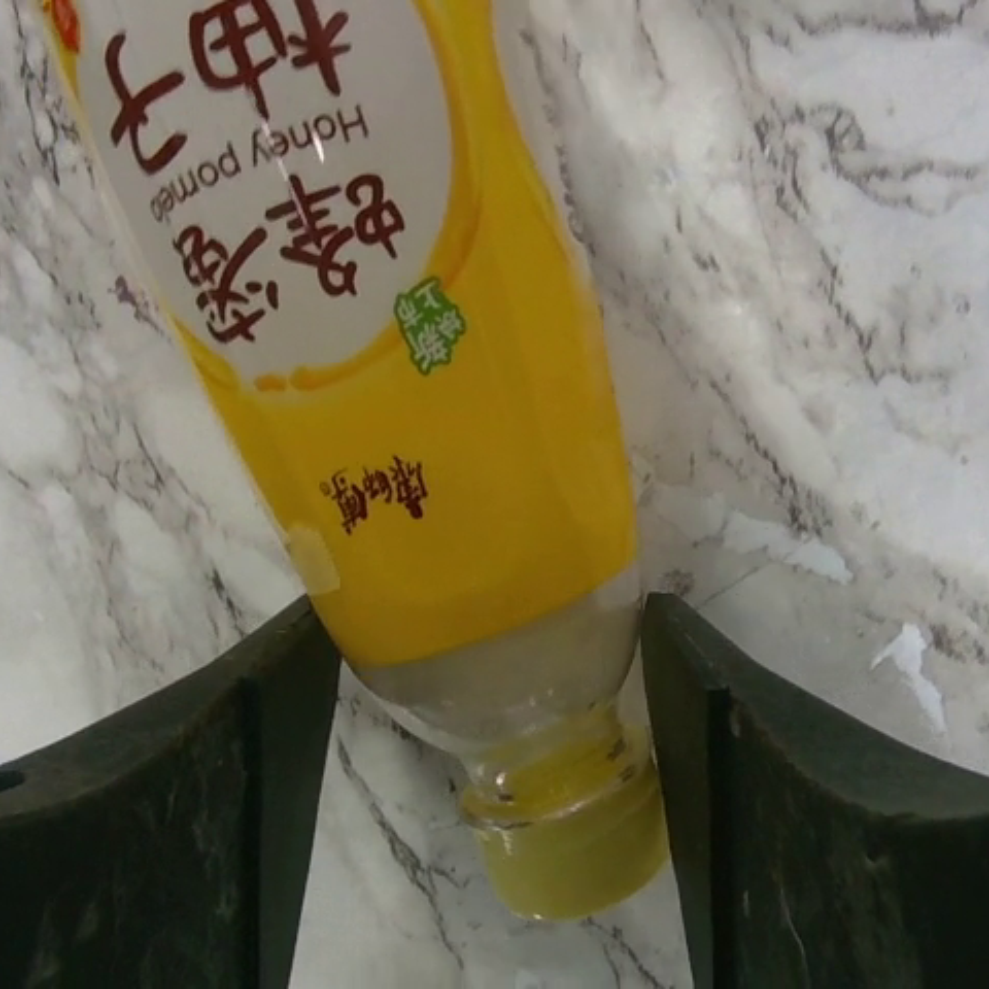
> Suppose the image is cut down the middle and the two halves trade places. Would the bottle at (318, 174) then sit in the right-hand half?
yes
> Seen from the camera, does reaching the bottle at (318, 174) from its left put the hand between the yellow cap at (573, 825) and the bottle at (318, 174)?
no
